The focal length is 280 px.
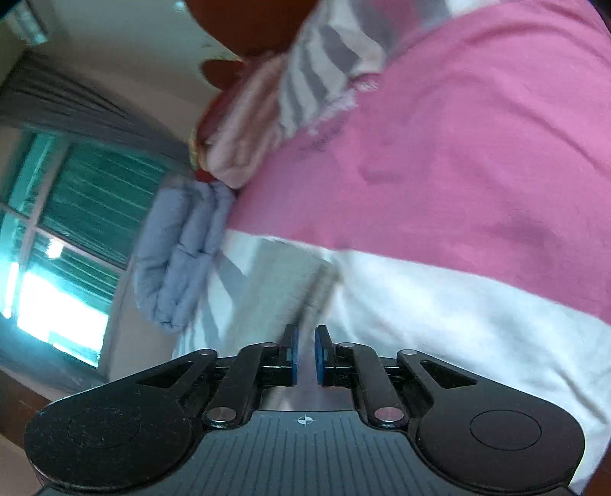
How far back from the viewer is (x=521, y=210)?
0.083 meters

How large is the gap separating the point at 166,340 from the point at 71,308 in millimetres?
780

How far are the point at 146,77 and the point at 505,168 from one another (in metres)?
2.043

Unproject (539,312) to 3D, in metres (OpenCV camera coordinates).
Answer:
(0.074, 0.016, 0.067)

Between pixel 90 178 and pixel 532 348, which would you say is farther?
pixel 90 178

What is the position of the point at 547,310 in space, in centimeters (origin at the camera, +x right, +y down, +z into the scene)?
(7.5, 1.5, 6.5)

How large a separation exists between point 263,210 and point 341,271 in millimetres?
335

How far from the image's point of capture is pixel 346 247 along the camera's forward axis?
0.204 m

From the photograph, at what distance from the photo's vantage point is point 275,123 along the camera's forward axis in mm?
842

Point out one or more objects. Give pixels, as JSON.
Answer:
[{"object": "grey pants", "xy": [279, 290]}]

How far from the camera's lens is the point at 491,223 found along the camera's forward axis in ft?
0.316

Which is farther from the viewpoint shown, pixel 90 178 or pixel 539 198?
pixel 90 178

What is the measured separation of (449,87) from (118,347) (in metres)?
2.096

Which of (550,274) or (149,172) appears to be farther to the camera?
(149,172)

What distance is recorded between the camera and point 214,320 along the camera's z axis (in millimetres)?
510

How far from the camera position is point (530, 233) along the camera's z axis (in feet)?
0.257

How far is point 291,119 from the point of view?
54.6 cm

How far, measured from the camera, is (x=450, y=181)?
4.98 inches
